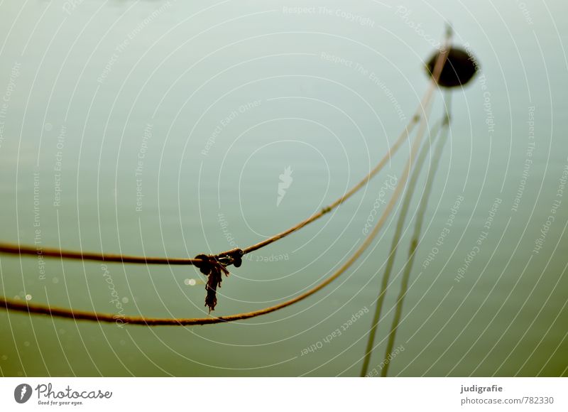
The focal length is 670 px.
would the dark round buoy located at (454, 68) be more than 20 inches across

No.

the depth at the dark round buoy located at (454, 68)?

181.5 inches from the camera.

